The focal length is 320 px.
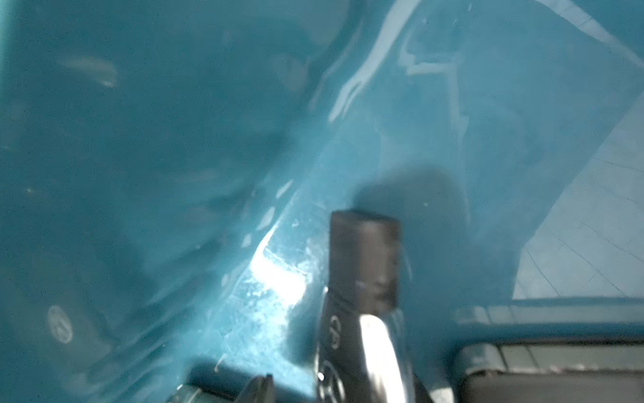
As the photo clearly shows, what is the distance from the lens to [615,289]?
0.247 ft

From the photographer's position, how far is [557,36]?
0.219ft

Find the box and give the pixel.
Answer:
(132, 121)

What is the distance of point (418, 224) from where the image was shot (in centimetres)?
8.4

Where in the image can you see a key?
(361,281)

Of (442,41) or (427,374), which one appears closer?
(442,41)

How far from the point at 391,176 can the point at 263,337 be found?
0.217ft

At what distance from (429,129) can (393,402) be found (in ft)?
0.19

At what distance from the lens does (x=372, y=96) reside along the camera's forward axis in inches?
3.12

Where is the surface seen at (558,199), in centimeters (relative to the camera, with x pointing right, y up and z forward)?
(5.6, 0.0, 7.4)

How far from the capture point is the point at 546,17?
66mm

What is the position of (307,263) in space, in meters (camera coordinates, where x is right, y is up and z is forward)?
(-0.004, -0.017, 0.096)

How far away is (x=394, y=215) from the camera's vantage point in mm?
85

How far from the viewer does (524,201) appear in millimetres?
76

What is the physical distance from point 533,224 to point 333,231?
0.05m

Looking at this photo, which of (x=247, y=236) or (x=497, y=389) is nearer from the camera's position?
(x=497, y=389)

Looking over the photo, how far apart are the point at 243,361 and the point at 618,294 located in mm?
110

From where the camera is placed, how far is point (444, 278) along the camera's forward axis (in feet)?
0.28
